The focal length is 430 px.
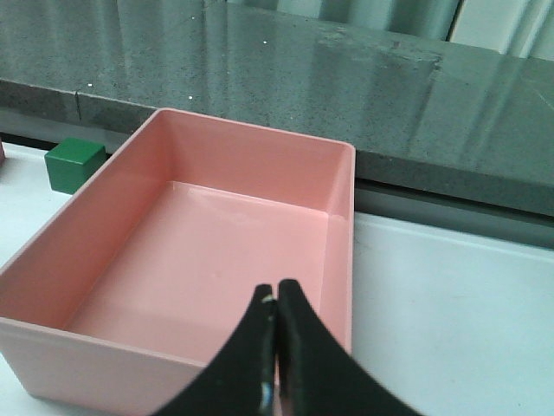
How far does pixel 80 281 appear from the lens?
0.383m

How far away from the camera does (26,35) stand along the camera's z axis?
26.34 inches

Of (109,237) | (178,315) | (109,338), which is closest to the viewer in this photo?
(109,338)

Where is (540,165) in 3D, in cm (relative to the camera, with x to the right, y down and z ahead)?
(33.9, -4.2, 54.8)

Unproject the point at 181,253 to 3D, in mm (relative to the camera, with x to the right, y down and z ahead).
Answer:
(-100, 59, 458)

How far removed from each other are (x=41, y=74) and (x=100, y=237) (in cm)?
28.4

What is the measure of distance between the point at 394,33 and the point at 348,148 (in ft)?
2.211

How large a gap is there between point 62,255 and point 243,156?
9.52 inches

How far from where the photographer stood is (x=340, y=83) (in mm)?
701

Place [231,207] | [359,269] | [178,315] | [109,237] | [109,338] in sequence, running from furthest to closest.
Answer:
[231,207]
[359,269]
[109,237]
[178,315]
[109,338]

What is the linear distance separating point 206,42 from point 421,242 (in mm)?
508

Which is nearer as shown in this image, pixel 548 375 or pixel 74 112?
pixel 548 375

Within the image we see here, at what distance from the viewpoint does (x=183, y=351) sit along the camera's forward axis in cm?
36.5

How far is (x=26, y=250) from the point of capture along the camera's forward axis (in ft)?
1.004

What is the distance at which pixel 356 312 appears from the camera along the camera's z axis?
0.432m

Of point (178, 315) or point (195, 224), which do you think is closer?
point (178, 315)

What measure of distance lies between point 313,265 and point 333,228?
0.047 metres

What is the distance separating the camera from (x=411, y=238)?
0.541 meters

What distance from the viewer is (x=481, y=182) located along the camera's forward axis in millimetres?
515

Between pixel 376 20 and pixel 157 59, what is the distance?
2.039ft

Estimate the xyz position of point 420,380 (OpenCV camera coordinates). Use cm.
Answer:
(12.9, 16.1, 38.0)

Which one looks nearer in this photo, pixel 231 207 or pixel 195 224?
pixel 195 224

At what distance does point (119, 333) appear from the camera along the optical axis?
371 millimetres
